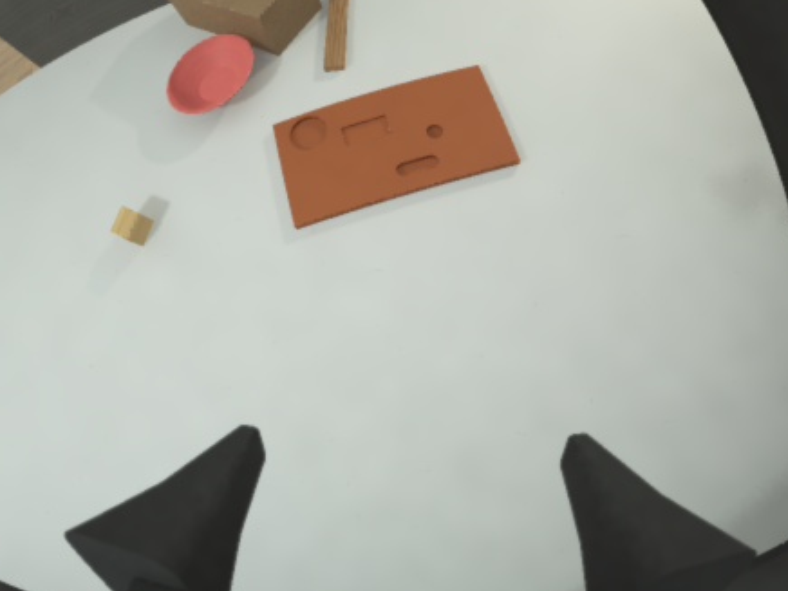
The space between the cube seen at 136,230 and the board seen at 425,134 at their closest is 150 mm.
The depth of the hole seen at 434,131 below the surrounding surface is 6 mm.
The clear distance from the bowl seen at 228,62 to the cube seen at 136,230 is 112 mm.
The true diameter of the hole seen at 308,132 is 37 mm.
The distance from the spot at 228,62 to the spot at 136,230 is 209 mm.
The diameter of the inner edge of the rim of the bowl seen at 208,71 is 100 mm.
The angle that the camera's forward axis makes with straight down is 9 deg.
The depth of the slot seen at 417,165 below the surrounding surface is 6 mm.
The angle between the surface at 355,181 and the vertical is 90 deg.
